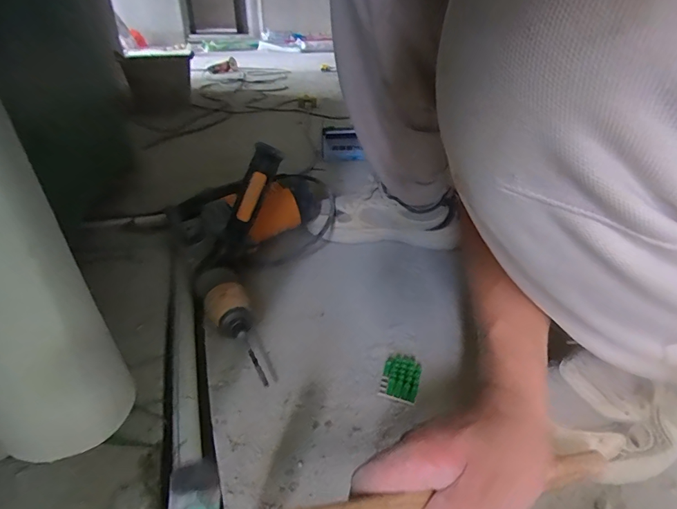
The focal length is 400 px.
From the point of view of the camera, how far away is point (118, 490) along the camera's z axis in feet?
1.147

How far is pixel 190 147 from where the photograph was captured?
4.287ft

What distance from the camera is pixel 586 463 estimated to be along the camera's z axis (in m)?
0.299

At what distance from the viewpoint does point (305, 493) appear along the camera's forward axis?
1.146ft

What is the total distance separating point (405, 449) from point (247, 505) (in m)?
0.177

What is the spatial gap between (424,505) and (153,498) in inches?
9.30

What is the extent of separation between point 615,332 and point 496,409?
91 millimetres

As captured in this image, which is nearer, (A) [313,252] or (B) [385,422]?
(B) [385,422]

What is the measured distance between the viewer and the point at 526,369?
278 mm

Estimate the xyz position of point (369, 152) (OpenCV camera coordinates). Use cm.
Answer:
(4.2, -14.0, 55.0)

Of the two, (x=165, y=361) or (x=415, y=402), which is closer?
(x=415, y=402)

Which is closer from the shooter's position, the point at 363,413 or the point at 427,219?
the point at 363,413

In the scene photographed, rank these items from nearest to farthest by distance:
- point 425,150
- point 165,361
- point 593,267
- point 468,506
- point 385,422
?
point 593,267, point 468,506, point 385,422, point 165,361, point 425,150

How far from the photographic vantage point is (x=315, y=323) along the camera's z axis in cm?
53.7

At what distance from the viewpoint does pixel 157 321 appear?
1.745 feet

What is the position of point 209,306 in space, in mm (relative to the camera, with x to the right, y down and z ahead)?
(-160, 64, 495)

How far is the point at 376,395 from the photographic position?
0.434m

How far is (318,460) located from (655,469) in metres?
0.305

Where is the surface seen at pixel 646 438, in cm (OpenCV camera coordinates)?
(26.2, 15.6, 34.1)

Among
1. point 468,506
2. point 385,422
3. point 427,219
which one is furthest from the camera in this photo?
point 427,219

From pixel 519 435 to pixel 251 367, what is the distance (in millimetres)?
306

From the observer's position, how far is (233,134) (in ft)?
5.151

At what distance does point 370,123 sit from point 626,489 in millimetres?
465
